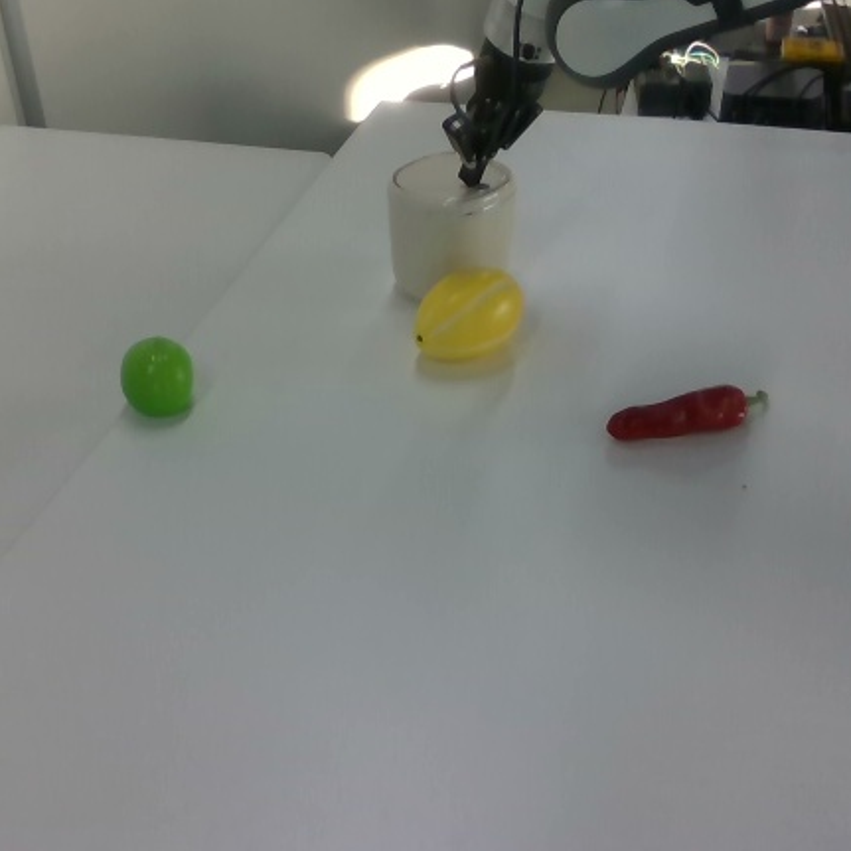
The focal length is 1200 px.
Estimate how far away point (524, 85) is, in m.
1.194
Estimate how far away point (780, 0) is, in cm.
94.3
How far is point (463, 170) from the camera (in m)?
1.318
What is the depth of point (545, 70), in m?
1.188
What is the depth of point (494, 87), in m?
1.203
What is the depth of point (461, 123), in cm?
123.5
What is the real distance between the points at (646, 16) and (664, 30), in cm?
1.9
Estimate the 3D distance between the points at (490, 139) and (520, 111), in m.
0.041
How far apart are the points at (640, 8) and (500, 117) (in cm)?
26.2
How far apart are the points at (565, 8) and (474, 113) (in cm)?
22.0
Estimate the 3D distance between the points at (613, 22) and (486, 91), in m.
0.224
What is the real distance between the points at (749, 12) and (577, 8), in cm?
13.8
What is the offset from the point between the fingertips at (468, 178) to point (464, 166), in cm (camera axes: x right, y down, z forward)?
-0.7, -0.8, -2.3
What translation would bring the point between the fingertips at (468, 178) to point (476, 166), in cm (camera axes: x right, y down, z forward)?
0.5, -0.7, -2.7
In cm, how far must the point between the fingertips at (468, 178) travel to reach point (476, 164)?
3.0
